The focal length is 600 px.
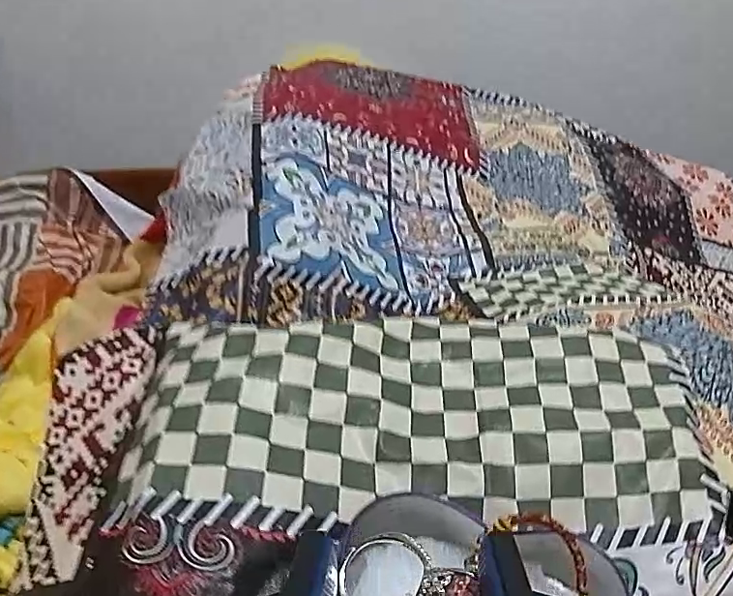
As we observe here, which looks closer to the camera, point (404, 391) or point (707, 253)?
point (404, 391)

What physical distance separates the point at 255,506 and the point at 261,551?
0.059 feet

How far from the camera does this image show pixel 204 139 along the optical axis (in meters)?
0.557

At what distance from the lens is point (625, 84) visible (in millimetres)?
1345

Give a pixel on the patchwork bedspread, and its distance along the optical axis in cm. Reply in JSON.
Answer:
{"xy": [408, 427], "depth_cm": 24.7}

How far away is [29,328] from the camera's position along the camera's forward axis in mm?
622

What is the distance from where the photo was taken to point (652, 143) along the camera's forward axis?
1.441 metres

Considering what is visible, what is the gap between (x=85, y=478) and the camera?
0.793ft

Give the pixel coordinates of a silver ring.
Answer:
(408, 586)

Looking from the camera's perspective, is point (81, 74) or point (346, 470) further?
point (81, 74)

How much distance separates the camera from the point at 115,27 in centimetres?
119.4

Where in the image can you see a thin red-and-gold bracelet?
(580,570)

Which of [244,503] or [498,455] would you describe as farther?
[498,455]

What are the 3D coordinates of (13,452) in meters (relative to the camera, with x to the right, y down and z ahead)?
(-0.206, 0.079, 0.291)

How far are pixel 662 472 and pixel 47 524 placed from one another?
0.275 meters

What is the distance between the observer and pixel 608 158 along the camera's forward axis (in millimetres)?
670

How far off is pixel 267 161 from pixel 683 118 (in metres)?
1.338

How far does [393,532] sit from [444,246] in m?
0.368

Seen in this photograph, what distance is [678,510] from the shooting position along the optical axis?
212 millimetres

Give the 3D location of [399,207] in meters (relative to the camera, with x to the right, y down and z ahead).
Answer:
(0.030, -0.084, 0.547)
